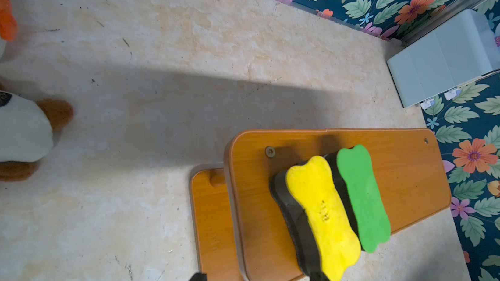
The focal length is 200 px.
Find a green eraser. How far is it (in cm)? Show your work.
Location: (363, 197)
Opposite edges: (349, 149), (378, 244)
Apparent size = √((378 − 349)² + (244 − 149)²) = 99 px
Real size ≈ 7.0 cm
Distance = focal length × real size ÷ apparent size = 200 × 7.0 ÷ 99 = 14.1 cm
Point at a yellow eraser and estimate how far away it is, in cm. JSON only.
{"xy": [322, 216], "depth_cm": 12.7}
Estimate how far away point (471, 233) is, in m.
0.598
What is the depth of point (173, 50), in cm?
27.8
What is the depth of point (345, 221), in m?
0.135
